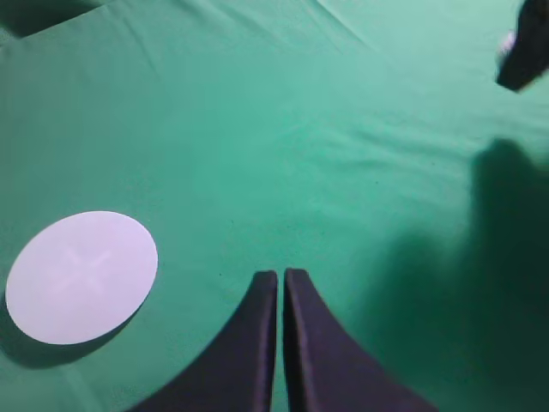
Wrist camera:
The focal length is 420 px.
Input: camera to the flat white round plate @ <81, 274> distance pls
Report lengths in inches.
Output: 13.8
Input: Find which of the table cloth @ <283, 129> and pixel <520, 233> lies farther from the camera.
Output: table cloth @ <283, 129>
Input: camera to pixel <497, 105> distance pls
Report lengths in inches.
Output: 15.9
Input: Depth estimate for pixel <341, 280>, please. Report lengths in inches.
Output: 12.8
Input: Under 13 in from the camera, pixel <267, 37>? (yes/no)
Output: No
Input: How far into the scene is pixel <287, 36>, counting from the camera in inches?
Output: 20.0
